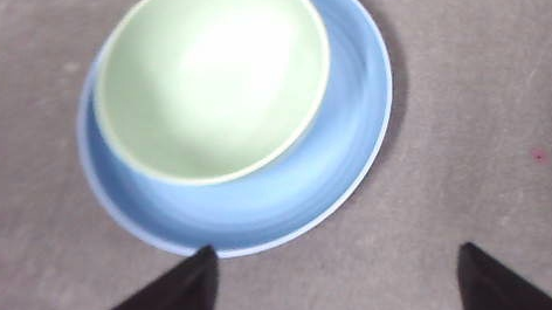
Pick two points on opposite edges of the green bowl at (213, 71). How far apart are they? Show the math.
True size ≈ 13.6 cm
Opposite edges: (97, 76), (328, 76)
Apparent size = 328 − 97 = 231 px
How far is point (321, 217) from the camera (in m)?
0.299
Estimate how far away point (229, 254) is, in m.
0.293
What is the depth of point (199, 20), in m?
0.350
